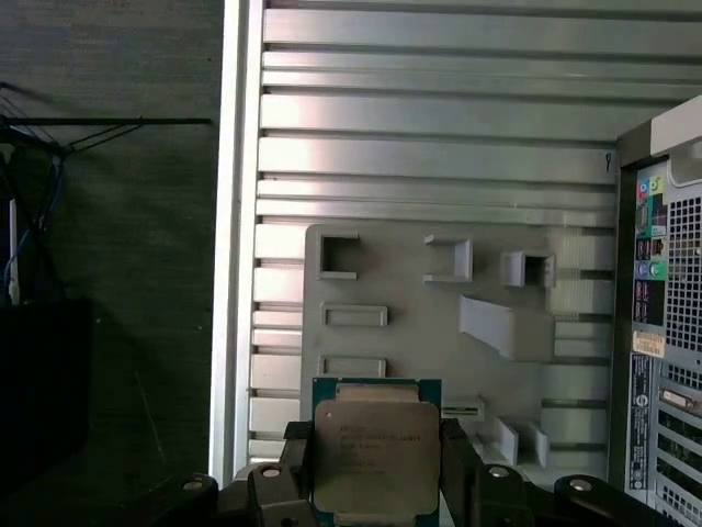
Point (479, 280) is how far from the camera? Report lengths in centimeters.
39.2 cm.

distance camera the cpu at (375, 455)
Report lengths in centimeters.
14.7 cm.

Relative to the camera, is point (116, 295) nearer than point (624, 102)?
No.

